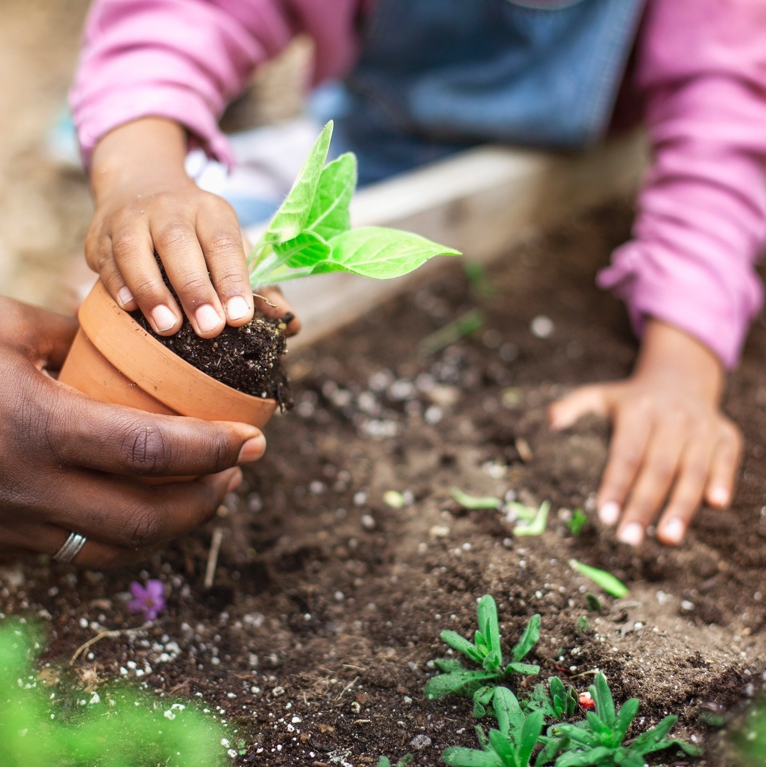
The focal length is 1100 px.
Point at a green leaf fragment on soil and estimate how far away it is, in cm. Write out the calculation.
Position in the image: (601, 578)
Opposite edges: (569, 561), (627, 593)
Apparent size = sqrt((627 - 569)**2 + (593 - 561)**2) = 66 px
Actual size ~ 3.2 cm
Depth = focal length * actual size / apparent size = 1100 * 3.2 / 66 = 53.3 cm
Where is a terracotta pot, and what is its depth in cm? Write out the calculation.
Position in the image: (147, 370)
Opposite edges: (77, 337), (262, 424)
Apparent size = sqrt((262 - 77)**2 + (424 - 337)**2) = 204 px
Actual size ~ 8.7 cm
Depth = focal length * actual size / apparent size = 1100 * 8.7 / 204 = 46.9 cm
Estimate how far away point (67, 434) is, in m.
0.44
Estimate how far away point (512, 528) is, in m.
0.56
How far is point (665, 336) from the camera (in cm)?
67.1
